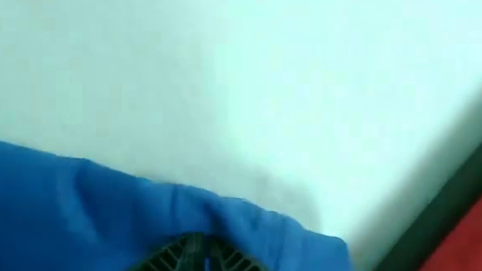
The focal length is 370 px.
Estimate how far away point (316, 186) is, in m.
0.140
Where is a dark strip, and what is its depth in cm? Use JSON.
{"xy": [415, 258], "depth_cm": 13.4}
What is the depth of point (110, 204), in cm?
12.9
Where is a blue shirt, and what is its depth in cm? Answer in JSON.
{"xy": [32, 240], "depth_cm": 13.0}
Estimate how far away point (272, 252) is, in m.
0.131
